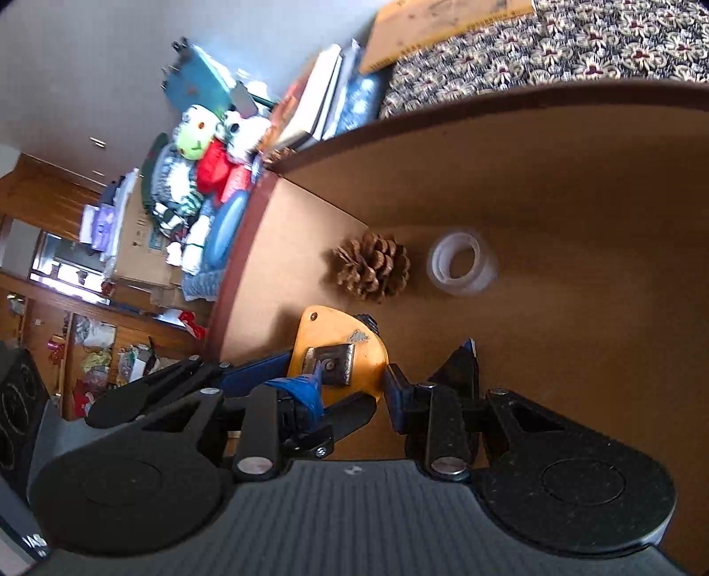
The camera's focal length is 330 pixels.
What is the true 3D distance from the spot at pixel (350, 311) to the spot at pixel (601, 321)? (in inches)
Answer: 7.5 inches.
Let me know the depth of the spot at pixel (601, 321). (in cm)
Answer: 14.0 centimeters.
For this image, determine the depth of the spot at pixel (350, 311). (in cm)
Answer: 27.4 centimeters.
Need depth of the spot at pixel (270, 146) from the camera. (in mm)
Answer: 498 millimeters.
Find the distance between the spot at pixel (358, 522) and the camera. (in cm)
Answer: 4.3 centimeters.
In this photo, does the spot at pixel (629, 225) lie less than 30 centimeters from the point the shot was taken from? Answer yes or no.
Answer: Yes.
